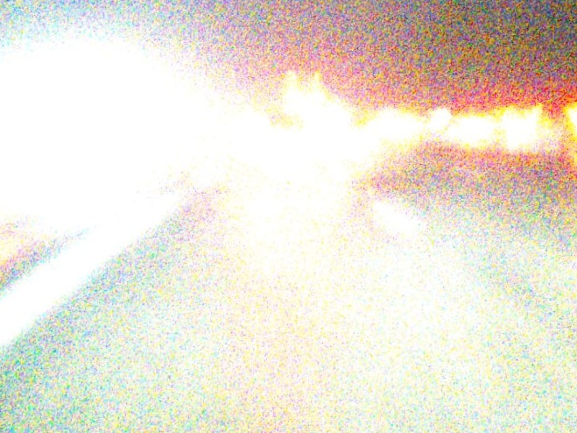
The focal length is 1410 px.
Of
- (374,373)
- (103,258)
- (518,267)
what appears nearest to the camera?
(374,373)

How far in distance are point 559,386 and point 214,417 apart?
88.8 inches

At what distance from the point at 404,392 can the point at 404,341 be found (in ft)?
6.06

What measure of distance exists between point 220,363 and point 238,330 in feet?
5.24

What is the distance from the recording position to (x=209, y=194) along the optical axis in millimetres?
29092

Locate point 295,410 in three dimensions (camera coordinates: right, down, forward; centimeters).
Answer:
(4, 98, 765)

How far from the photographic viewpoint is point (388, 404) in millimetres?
7721

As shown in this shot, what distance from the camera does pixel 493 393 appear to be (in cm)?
805

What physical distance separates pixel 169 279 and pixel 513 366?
5.22 metres

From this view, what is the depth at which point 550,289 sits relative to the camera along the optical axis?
1294 centimetres

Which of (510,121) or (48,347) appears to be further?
(510,121)

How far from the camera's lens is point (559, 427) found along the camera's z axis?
7169mm

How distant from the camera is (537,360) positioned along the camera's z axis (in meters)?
9.06

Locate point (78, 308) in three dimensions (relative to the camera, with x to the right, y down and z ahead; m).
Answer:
(-1.70, 0.70, 11.52)

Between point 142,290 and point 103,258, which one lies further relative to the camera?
point 103,258

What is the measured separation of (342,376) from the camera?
333 inches

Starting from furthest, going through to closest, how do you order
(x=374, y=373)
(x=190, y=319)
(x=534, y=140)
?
(x=534, y=140)
(x=190, y=319)
(x=374, y=373)

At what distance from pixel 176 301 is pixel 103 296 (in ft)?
2.27

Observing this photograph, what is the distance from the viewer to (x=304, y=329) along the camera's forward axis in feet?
34.0

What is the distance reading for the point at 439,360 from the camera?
8.93 m

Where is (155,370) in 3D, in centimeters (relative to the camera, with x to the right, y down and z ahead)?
(-81, 90, 876)

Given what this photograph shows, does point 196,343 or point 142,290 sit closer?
point 196,343

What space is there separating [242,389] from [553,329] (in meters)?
3.18
